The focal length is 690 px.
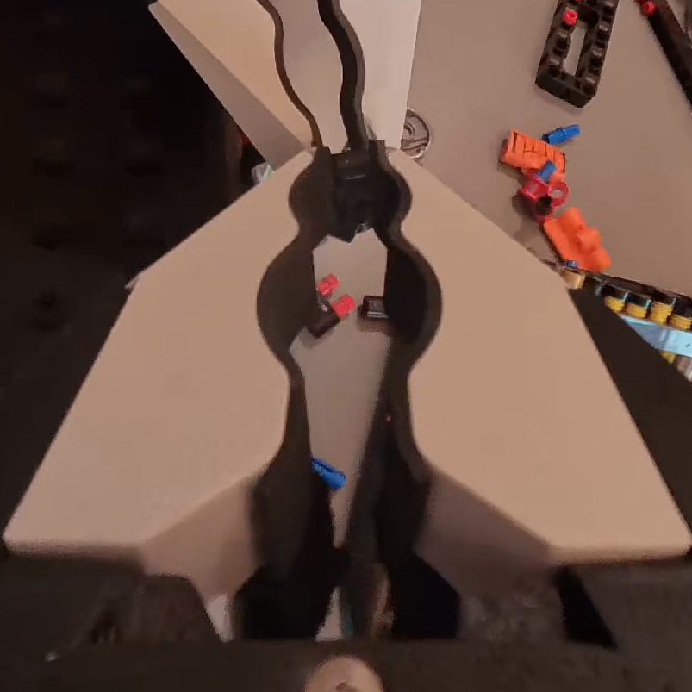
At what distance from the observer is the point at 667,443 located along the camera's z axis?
7.6 centimetres

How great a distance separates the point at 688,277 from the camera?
261 millimetres

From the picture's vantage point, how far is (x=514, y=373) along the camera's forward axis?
83 mm

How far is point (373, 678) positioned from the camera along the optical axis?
0.057m

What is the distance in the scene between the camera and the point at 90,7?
0.196 m

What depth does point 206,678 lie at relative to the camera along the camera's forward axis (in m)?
0.056

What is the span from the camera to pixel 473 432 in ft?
0.253
